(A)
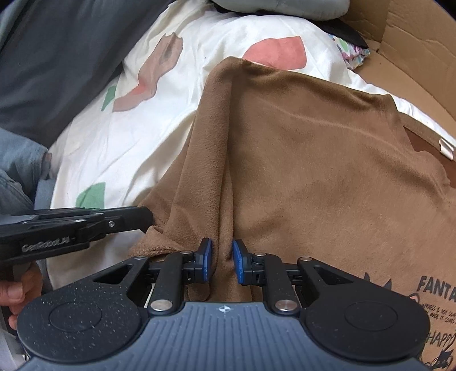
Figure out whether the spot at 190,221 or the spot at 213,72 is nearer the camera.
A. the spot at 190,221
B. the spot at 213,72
A. the spot at 190,221
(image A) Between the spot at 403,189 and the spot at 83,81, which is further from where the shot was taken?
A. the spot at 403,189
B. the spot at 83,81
B. the spot at 83,81
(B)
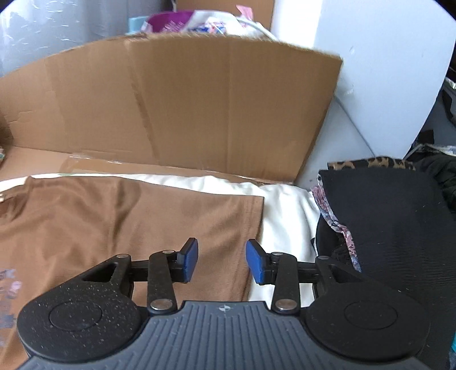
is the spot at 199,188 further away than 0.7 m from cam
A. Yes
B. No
B. No
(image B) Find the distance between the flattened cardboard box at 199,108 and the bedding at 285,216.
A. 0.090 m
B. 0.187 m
B. 0.187 m
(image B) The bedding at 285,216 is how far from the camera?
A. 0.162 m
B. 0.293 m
B. 0.293 m
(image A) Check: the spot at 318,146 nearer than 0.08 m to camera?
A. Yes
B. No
B. No
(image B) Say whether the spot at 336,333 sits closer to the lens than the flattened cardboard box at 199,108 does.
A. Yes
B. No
A. Yes
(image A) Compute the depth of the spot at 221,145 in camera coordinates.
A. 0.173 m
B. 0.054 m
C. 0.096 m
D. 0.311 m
A. 0.173 m
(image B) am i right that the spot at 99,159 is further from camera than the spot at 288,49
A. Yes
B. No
A. Yes
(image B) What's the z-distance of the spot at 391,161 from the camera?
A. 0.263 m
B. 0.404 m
A. 0.263 m
